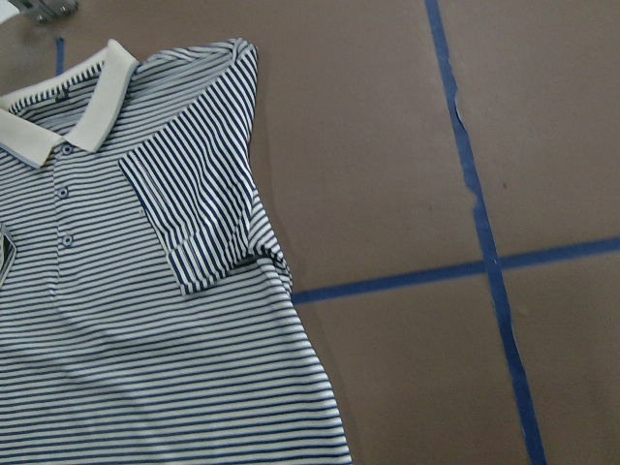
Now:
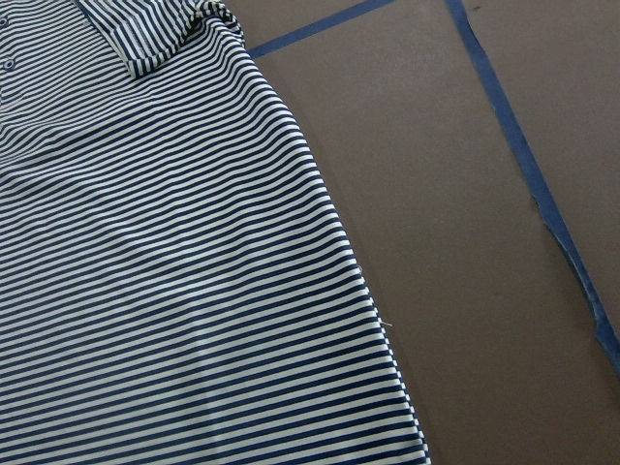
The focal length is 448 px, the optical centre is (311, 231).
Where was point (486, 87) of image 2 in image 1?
[519, 410]
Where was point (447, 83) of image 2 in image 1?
[481, 393]
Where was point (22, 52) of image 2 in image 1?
[81, 228]
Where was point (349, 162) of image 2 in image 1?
[378, 450]
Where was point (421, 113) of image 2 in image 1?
[452, 419]
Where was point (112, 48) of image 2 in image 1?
[165, 253]
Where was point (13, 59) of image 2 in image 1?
[71, 233]
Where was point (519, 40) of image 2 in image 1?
[558, 365]
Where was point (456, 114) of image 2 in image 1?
[486, 431]
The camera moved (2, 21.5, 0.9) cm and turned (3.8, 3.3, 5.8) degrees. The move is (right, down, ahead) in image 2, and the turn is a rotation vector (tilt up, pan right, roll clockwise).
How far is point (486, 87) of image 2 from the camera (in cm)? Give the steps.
Same point in image 1: (519, 410)
Lens distortion: small
Without the rotation = (519, 410) rotated by (-3.8, -3.3, -5.8) degrees = (512, 419)
Shift in y = 419 - 87 = 332 px
Pixels from centre = 419 - 231 = 188 px
Depth = (focal length · move down - pixels from centre · move ahead) / shift = (448 · 21.5 - 188 · 0.9) / 332 = (9632 - 169.2) / 332 = 9462.8 / 332 = 28.5 cm
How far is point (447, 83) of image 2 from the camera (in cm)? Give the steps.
Same point in image 1: (481, 393)
Lens distortion: small
Without the rotation = (481, 393) rotated by (-3.8, -3.3, -5.8) degrees = (473, 407)
Shift in y = 407 - 83 = 324 px
Pixels from centre = 407 - 231 = 176 px
Depth = (focal length · move down - pixels from centre · move ahead) / shift = (448 · 21.5 - 176 · 0.9) / 324 = (9632 - 158.4) / 324 = 9473.6 / 324 = 29.2 cm
